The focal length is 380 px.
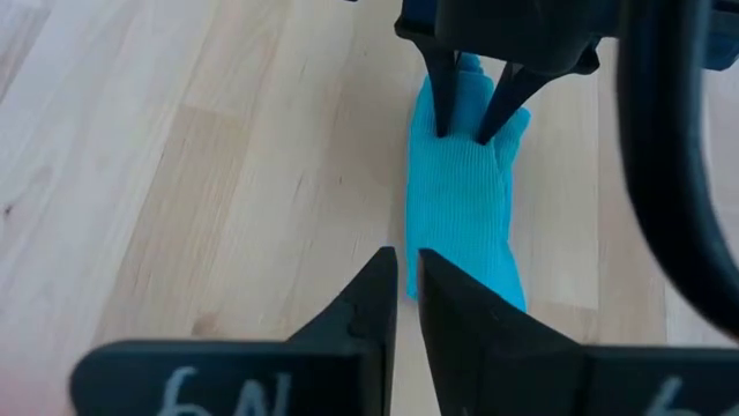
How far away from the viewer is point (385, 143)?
0.241 metres

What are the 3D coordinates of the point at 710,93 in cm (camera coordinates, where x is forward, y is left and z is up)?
(29.3, -26.8, 9.0)

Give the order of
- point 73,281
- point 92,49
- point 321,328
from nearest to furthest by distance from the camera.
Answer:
1. point 321,328
2. point 73,281
3. point 92,49

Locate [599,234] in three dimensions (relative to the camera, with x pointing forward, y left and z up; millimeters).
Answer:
(245, -152, -17)

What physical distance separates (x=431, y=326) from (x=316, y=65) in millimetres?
209

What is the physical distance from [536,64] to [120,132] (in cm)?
22.2

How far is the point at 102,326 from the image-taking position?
0.190 metres

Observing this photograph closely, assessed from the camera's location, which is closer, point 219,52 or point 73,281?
point 73,281

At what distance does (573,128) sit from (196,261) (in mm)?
261

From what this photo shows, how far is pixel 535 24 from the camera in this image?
0.367 feet

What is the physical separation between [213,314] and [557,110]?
261 mm

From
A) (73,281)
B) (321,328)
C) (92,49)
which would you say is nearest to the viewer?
(321,328)

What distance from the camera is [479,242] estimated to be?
0.666 ft

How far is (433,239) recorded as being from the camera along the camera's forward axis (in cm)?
20.8

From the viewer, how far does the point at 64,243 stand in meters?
0.198

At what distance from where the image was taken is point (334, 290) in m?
0.211

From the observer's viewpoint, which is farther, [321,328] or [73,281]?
[73,281]

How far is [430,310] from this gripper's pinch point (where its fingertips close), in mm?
22

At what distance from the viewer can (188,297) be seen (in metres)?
0.200

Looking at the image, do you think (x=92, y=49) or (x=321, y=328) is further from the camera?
(x=92, y=49)

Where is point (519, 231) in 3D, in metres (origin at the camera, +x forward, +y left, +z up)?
(0.238, -0.095, -0.015)

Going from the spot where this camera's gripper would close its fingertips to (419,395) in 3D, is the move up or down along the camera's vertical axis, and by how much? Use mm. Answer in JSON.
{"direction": "down", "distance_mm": 83}

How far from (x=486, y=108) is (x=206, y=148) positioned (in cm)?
17.1

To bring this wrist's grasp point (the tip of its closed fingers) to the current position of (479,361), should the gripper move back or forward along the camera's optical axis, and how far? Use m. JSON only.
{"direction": "back", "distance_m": 0.049}

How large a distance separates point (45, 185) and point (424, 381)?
23.4cm

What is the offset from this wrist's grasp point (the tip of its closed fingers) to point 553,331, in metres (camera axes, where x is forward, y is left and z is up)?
(-0.046, -0.021, -0.002)

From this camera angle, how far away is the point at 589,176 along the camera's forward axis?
256 mm
